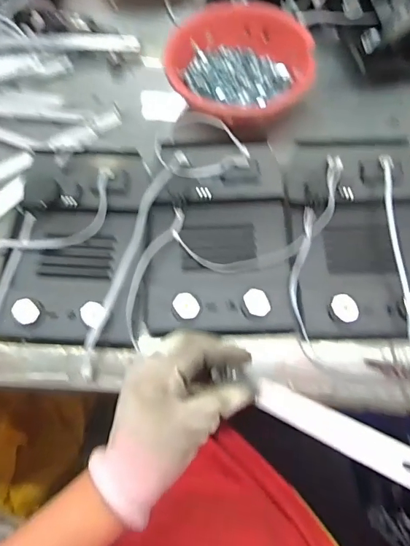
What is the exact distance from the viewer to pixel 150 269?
1.480ft

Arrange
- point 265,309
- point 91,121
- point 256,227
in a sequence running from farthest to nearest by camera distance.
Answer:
1. point 91,121
2. point 256,227
3. point 265,309

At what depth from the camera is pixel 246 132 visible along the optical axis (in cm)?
49.6

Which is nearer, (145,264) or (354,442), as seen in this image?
(354,442)

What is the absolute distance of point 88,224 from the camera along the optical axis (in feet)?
1.552

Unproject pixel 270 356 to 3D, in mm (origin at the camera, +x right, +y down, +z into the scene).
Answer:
(65, 81, 439)

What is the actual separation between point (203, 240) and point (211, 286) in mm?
53

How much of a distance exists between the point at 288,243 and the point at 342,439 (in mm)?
206

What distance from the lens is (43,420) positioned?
1.102 meters

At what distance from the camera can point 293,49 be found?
1.642 feet

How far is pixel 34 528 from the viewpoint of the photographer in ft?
1.054

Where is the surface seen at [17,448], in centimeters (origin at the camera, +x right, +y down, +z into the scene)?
(-44.6, 41.0, 106.3)

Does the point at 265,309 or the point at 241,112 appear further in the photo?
the point at 241,112

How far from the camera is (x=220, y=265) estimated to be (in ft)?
1.486

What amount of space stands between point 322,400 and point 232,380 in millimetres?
121

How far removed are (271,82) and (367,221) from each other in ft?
0.699

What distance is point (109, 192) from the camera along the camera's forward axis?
0.466 meters

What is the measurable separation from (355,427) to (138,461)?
5.85 inches

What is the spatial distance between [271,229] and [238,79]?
0.212 meters

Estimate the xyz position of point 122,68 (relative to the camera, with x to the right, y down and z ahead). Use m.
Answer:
(-0.118, -0.291, 0.563)

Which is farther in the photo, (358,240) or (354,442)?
(358,240)

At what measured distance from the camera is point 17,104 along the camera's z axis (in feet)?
1.797

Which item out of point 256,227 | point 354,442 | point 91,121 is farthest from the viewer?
point 91,121
